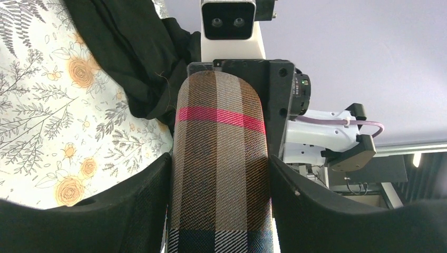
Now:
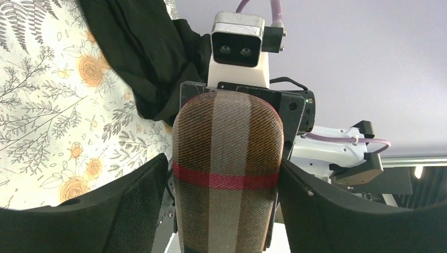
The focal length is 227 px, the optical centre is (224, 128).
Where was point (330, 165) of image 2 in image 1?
[322, 151]
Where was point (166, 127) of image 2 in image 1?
[160, 125]
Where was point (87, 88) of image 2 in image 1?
[78, 89]
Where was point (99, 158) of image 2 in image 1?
[93, 157]
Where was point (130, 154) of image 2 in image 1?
[124, 152]
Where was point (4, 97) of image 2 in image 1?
out of view
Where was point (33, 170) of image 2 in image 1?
[28, 171]
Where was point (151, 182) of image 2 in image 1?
on the gripper
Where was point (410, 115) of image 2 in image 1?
[402, 104]
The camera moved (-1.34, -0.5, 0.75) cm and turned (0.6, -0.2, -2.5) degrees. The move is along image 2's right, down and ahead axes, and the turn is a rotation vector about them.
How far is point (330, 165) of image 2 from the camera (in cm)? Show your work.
In image 1: (322, 151)
Lens distortion: small
With the camera's turn undone = (322, 151) rotated by (-0.6, 0.2, 2.5) degrees = (322, 158)
Shift in x = 322 - 330 = -8 px, too small to triangulate
Depth ~ 43.6 cm
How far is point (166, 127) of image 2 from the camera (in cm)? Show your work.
In image 1: (160, 125)
Lens distortion: small
With the camera's turn undone = (160, 125) rotated by (-0.6, 0.2, 2.5) degrees = (161, 125)
Shift in x = 161 - 166 = -5 px, too small to triangulate
Depth ~ 51.5 cm
